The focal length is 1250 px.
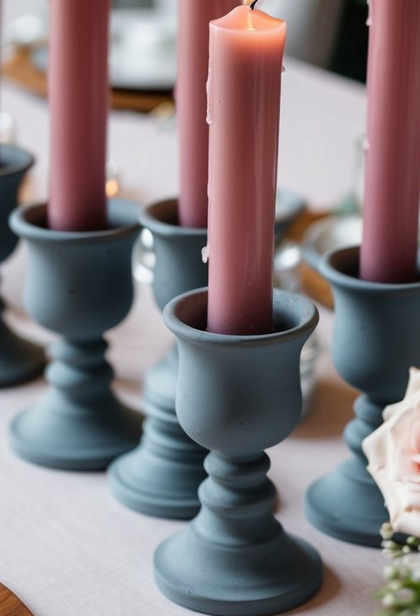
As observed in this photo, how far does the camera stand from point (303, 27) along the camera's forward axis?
2247mm

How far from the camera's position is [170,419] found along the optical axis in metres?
0.78

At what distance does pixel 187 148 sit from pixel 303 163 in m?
0.65

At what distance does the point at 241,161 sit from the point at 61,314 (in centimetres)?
23

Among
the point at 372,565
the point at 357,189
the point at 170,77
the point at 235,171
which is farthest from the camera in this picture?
the point at 170,77

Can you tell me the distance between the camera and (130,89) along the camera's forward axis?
5.28 feet

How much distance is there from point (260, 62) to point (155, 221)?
20 centimetres

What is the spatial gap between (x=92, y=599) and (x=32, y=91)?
40.9 inches

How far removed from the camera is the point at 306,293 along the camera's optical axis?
105 centimetres

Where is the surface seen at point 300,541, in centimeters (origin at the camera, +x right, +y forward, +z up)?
(5, 73, -13)

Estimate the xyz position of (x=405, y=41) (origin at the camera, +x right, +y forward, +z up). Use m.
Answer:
(0.11, 0.68, 0.15)

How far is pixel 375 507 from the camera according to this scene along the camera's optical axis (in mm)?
756

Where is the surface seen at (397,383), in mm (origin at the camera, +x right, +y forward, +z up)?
(108, 723, -43)

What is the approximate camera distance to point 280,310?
0.65 metres

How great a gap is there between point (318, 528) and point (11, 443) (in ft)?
0.71

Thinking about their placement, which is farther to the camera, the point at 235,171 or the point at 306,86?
the point at 306,86

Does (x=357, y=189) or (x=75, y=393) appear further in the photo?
(x=357, y=189)

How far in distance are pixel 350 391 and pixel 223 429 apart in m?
0.33

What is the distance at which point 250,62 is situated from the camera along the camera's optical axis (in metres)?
0.57

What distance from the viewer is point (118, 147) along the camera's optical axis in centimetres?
144

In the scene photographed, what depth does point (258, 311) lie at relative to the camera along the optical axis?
634mm

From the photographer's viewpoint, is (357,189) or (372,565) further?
(357,189)

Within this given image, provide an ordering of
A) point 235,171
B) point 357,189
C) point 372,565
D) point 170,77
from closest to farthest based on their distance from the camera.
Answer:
point 235,171, point 372,565, point 357,189, point 170,77
